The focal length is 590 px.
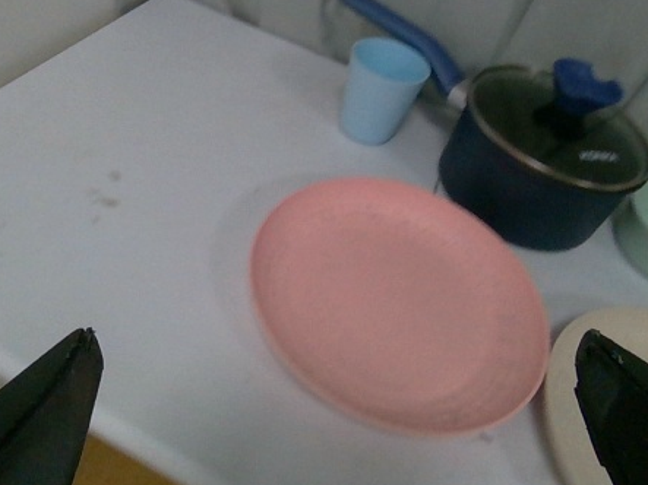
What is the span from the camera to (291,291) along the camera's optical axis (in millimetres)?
444

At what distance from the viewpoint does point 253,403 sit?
0.379m

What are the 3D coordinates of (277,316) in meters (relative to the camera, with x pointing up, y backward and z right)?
(-0.053, -0.425, -0.034)

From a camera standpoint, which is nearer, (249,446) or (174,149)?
(249,446)

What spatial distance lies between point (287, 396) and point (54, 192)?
0.865 ft

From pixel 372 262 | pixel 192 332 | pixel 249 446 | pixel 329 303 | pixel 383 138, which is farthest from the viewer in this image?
pixel 383 138

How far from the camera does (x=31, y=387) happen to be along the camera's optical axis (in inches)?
3.15

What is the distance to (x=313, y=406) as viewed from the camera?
0.389 m

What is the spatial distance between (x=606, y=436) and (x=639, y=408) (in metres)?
0.011

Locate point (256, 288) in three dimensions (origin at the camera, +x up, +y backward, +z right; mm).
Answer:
(-34, -436, -51)

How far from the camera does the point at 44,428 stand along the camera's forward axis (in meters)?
0.080

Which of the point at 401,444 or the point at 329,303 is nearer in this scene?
the point at 401,444

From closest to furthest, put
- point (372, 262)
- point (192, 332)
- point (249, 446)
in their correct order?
1. point (249, 446)
2. point (192, 332)
3. point (372, 262)

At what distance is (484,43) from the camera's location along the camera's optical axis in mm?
570

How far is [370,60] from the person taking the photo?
57.7 cm

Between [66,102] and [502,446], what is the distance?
49.1 centimetres

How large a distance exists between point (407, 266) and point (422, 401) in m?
0.129

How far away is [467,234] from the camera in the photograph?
49.8 cm

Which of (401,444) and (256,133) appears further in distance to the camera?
(256,133)

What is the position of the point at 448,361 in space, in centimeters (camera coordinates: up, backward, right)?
(-8.4, -42.7, 8.7)

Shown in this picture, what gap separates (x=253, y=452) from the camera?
0.358 m

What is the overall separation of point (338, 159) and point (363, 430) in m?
0.286

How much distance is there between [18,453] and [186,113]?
552mm
